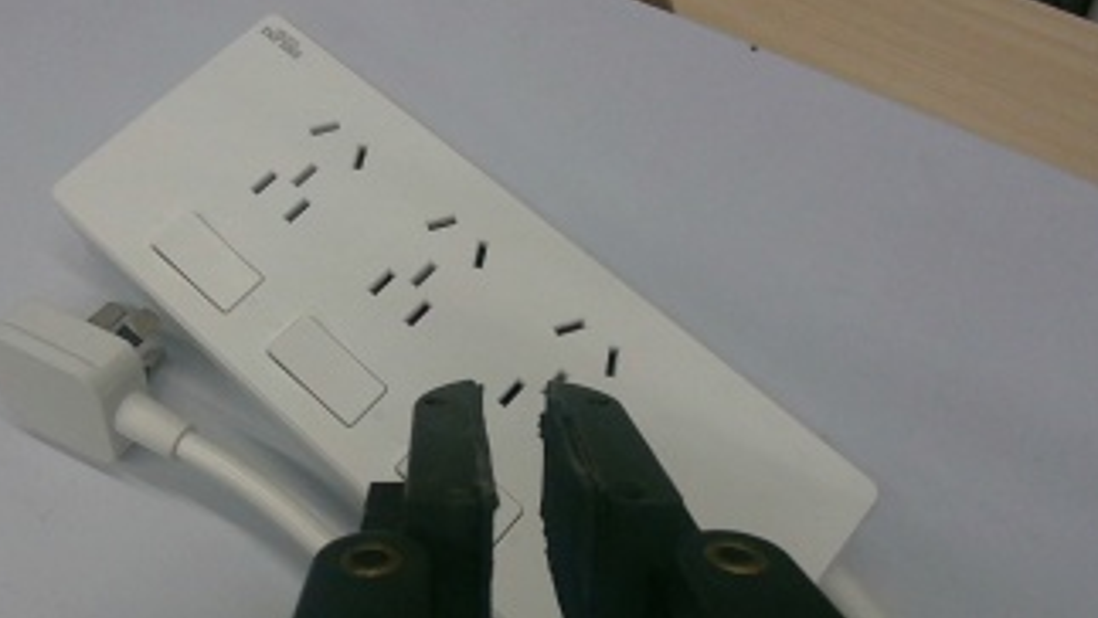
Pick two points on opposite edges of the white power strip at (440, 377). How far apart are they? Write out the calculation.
Physical size ≈ 8.6 cm
Endpoints: (347, 495), (555, 235)
Size in pixels = √((555 - 347)² + (495 - 235)²) = 333 px
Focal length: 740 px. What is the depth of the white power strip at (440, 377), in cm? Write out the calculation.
Depth = focal length · physical size / size in pixels = 740 · 8.6 / 333 = 19.1 cm
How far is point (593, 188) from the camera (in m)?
0.229
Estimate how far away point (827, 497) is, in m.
0.175
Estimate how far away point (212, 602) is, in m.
0.189
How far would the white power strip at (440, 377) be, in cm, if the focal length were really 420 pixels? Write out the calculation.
Depth = focal length · physical size / size in pixels = 420 · 8.6 / 333 = 10.8 cm
